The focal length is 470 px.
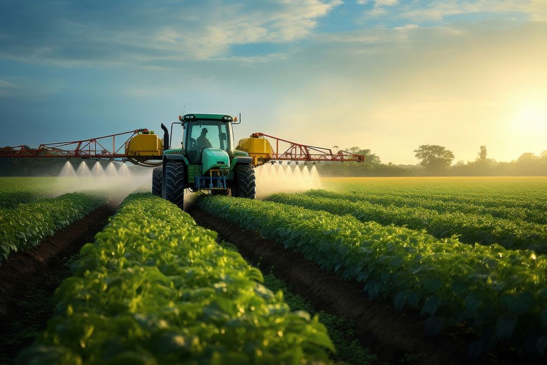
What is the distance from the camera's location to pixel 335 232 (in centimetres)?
831

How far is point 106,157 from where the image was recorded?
31344mm

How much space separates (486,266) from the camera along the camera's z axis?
5355mm

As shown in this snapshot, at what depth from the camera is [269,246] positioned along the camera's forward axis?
1091cm

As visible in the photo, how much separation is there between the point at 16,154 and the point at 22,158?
49.3m

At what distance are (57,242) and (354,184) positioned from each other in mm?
42381

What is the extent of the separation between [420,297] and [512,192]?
30.8 metres

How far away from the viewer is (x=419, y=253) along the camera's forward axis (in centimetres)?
629

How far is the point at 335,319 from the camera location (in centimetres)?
677

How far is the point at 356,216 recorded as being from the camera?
16641 millimetres

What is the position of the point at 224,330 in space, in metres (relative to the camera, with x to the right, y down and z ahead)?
(-0.32, 0.95, 3.01)

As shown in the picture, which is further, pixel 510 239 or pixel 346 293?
pixel 510 239

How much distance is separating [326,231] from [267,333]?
18.2 feet

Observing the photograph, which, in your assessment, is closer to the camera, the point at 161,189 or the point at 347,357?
the point at 347,357

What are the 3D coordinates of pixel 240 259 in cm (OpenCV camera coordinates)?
(-36, 84, 509)

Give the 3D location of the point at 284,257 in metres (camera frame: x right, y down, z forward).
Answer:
(0.22, 1.58, 9.82)

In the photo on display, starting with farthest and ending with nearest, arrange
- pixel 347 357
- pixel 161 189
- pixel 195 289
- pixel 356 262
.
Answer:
pixel 161 189 > pixel 356 262 > pixel 347 357 > pixel 195 289

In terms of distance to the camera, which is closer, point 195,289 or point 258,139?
point 195,289

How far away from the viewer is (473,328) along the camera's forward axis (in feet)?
17.7

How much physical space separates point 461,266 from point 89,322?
4056mm

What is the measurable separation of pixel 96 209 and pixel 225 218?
31.6 ft

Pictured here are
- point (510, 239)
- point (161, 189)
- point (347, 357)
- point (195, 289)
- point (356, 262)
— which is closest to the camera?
point (195, 289)

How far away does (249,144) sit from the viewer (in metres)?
25.3
